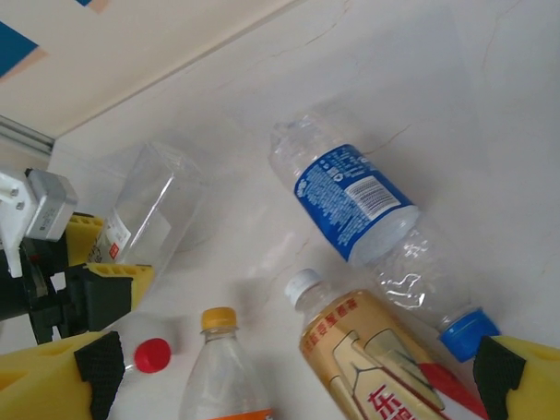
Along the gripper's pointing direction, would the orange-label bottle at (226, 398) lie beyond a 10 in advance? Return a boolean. false
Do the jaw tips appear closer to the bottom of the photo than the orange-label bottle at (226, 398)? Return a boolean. false
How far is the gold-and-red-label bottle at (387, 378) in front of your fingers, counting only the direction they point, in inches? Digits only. 2.8
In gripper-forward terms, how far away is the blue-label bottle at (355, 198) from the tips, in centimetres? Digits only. 16.6
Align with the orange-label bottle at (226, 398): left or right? left
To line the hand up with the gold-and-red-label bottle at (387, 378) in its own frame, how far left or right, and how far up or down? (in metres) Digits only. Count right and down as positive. +0.050, +0.096
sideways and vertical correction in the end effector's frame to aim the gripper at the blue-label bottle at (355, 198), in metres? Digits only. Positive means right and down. +0.040, +0.027
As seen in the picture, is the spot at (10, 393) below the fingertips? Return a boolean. true
